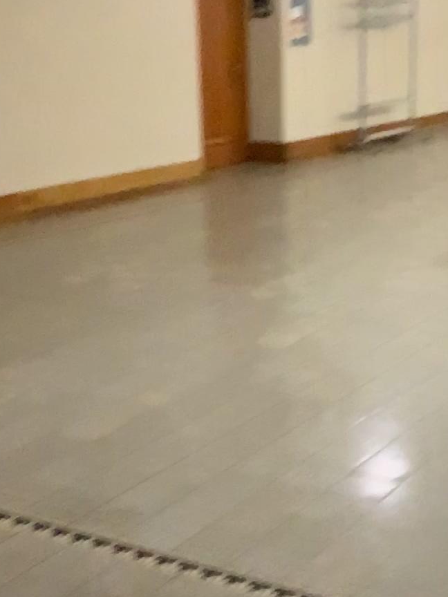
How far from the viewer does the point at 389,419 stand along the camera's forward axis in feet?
14.6

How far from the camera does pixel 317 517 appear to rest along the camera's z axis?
3.57 m

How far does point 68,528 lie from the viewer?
356 cm

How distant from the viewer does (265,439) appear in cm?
426

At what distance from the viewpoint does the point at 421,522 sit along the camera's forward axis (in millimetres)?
3513

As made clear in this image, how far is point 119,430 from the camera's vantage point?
4415mm
